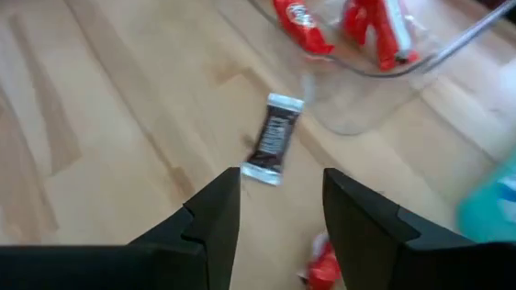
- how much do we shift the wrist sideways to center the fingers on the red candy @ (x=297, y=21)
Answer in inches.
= 1 to the right
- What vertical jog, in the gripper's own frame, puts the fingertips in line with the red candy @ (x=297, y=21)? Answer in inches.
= 2 up
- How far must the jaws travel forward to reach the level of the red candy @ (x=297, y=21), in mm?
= 208
